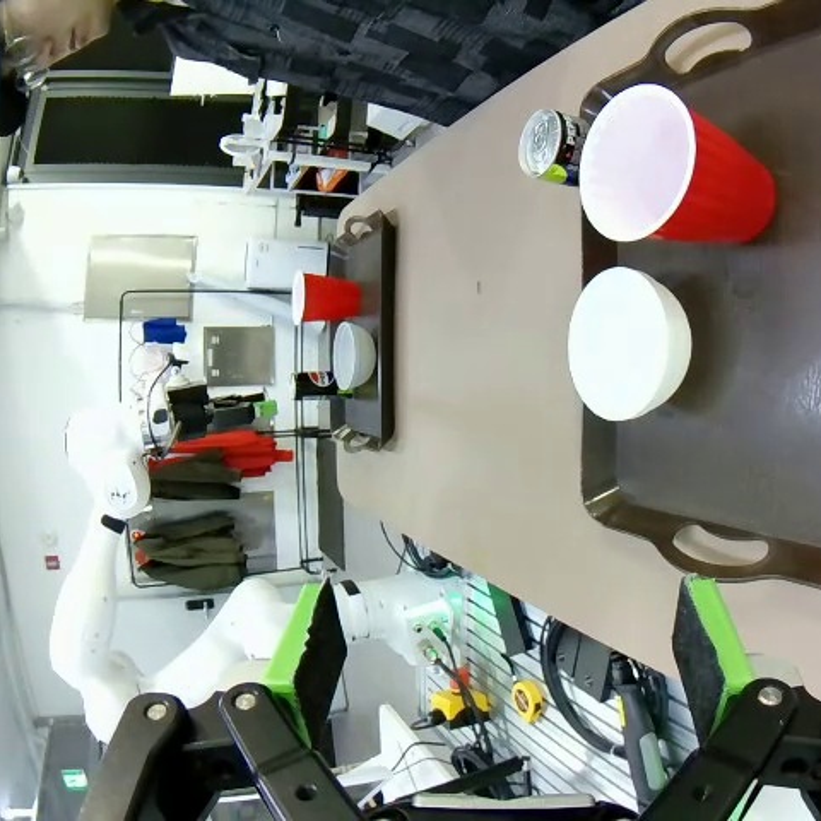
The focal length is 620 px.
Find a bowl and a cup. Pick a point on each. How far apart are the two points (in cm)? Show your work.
Bowl: at (630, 344), depth ≈ 43.3 cm
Cup: at (673, 166), depth ≈ 32.5 cm
Difference in the image plane ≈ 9.1 cm
Depth difference = 43.3 − 32.5 = 10.8 cm
Distance = √(difference in the image plane² + depth difference²) = √(9.1² + 10.8²) = 14.1 cm
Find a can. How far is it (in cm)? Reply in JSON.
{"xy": [551, 144], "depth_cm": 47.1}
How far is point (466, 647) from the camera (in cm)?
110.0
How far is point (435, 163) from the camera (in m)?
0.822
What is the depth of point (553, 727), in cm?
88.0
